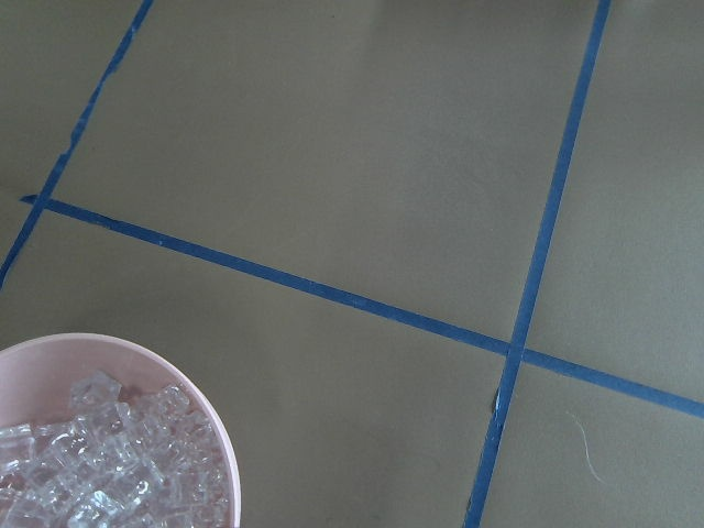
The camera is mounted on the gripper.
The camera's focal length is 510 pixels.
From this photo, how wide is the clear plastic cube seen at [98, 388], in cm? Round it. 2 centimetres
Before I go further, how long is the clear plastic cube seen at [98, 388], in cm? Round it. 3 centimetres
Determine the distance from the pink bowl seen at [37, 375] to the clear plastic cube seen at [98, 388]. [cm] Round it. 4 centimetres
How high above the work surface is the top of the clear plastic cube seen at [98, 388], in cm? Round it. 4 centimetres
